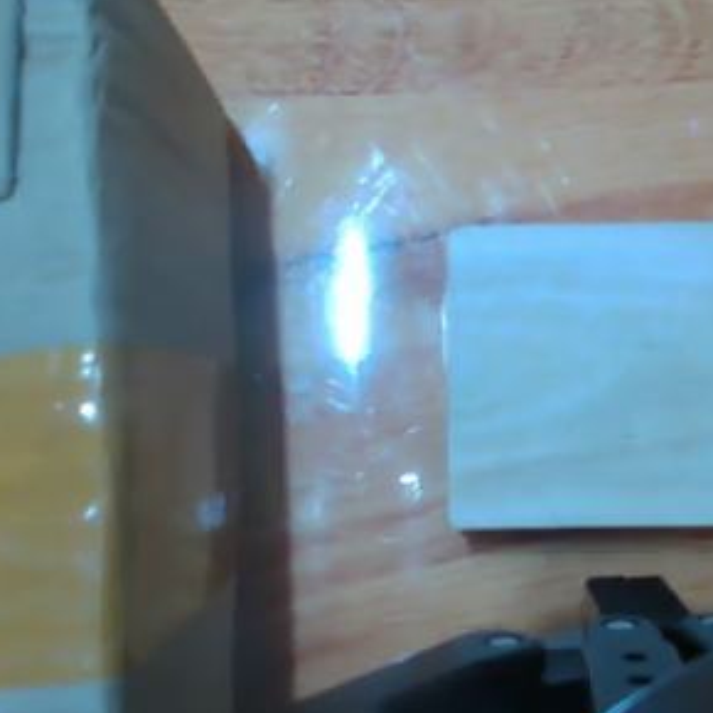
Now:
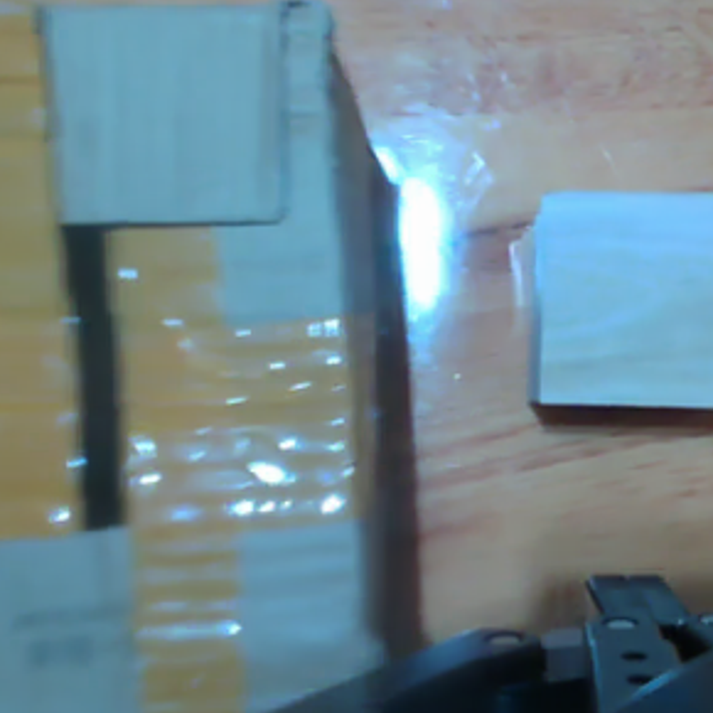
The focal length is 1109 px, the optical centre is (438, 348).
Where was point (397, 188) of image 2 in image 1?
[272, 189]
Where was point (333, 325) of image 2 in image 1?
[84, 362]
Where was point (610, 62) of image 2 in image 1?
[546, 28]
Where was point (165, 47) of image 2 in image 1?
out of view
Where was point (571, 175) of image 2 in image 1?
[497, 173]
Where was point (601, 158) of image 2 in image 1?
[535, 151]
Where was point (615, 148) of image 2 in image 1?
[554, 138]
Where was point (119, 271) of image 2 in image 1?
out of view
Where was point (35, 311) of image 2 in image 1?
out of view
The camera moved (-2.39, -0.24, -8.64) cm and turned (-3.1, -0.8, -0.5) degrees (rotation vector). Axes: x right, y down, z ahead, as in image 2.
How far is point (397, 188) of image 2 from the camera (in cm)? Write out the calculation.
In image 1: (272, 189)
Lens distortion: small
Corrected for the turn = (272, 189) rotated by (3.1, 0.8, 0.5) degrees = (288, 126)
Shift in x = 288 − 397 = -109 px
Pixels from centre = 288 − 438 = -150 px
Depth = (focal length × move right − pixels from centre × move ahead) ÷ shift = (1109 × (-2.39) − (-150) × (-8.64)) ÷ (-109) = (-2650.51 − 1296) ÷ (-109) = -3946.51 ÷ (-109) = 36.2 cm
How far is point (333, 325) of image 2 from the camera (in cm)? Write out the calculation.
In image 1: (84, 362)
Lens distortion: small
Corrected for the turn = (84, 362) rotated by (3.1, 0.8, 0.5) degrees = (101, 299)
Shift in x = 101 − 333 = -232 px
Pixels from centre = 101 − 438 = -337 px
Depth = (focal length × move right − pixels from centre × move ahead) ÷ shift = (1109 × (-2.39) − (-337) × (-8.64)) ÷ (-232) = (-2650.51 − 2911.68) ÷ (-232) = -5562.19 ÷ (-232) = 24.0 cm
